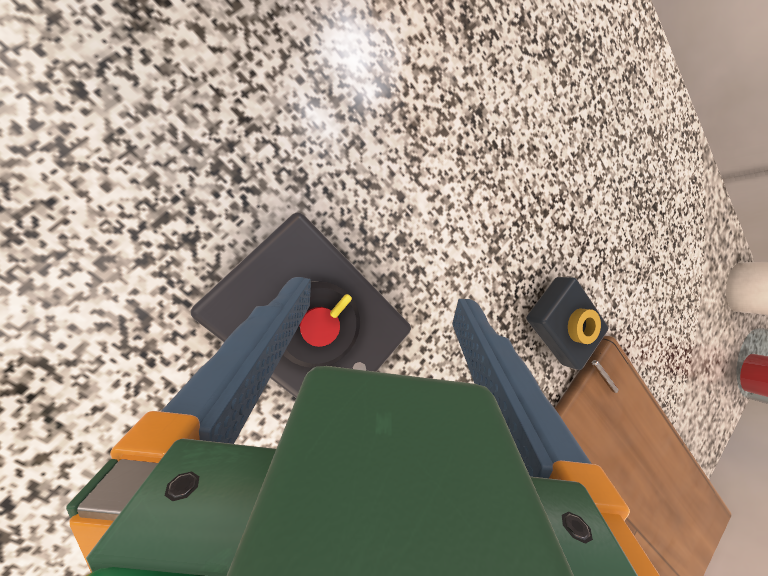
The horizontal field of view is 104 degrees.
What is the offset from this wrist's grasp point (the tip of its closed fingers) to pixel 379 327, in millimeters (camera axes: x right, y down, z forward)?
(-3, 23, 68)

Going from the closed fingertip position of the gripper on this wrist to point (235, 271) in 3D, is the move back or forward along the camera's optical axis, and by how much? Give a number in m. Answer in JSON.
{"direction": "forward", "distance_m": 0.029}

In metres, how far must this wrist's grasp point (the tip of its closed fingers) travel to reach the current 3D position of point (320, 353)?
0.068

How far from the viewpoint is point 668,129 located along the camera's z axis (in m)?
0.414

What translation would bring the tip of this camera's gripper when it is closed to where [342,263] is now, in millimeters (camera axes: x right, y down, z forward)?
(-30, -26, 54)

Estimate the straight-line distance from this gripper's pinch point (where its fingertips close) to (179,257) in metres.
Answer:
0.156

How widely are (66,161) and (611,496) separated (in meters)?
0.307

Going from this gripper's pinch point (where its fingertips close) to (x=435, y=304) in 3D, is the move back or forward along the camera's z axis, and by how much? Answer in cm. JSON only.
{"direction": "forward", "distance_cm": 12.7}

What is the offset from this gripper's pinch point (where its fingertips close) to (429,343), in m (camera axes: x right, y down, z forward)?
(0.045, 0.047, 0.127)

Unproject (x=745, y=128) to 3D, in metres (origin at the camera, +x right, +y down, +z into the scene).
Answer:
(1.166, -0.515, 0.973)

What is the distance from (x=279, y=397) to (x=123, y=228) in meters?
0.163

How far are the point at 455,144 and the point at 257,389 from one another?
28.1 centimetres

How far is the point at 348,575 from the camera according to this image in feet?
0.082

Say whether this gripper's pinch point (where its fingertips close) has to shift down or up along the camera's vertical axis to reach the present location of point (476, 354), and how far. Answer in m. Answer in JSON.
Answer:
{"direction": "down", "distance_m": 0.020}

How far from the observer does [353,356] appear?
0.753ft

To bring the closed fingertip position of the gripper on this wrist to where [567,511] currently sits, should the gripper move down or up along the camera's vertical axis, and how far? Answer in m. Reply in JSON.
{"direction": "down", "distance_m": 0.033}

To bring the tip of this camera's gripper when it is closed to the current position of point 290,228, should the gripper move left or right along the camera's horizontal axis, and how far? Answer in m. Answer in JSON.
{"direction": "left", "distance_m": 0.064}

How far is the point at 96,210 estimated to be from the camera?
197 millimetres

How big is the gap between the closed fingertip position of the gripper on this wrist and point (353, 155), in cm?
15.1

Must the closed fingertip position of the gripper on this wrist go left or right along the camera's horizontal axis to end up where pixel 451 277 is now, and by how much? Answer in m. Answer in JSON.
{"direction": "right", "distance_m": 0.067}
